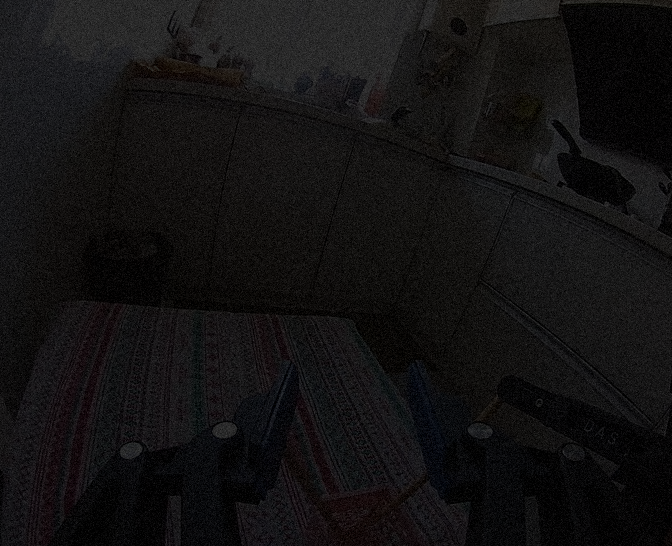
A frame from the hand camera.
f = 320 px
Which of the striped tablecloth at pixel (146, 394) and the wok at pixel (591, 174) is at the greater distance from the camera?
Looks like the wok.
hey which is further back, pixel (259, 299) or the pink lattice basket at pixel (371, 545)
Pixel (259, 299) is farther.
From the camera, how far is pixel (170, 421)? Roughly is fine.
Its depth is about 34 centimetres.
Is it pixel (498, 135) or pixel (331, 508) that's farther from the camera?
Pixel (498, 135) is deeper.
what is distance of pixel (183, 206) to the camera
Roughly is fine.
About 97 centimetres.
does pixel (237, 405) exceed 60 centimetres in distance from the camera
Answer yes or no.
no
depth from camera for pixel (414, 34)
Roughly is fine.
I'd estimate 138 centimetres.
